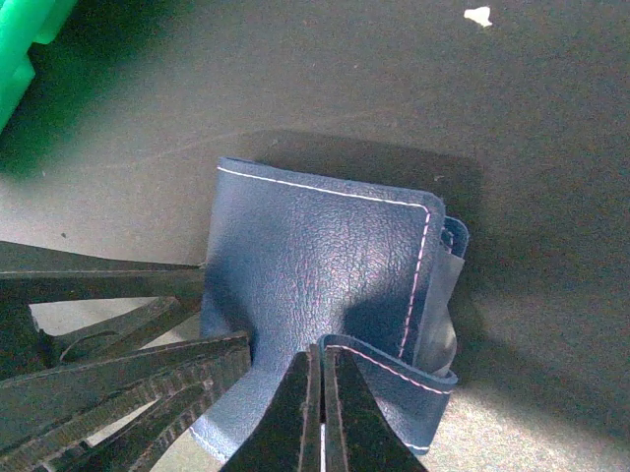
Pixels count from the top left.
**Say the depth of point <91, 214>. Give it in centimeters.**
18.2

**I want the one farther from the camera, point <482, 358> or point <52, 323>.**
point <52, 323>

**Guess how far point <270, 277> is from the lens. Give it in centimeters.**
11.3

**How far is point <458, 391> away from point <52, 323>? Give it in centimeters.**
21.4

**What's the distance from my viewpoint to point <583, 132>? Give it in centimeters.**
8.3

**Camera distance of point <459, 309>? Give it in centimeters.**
10.1

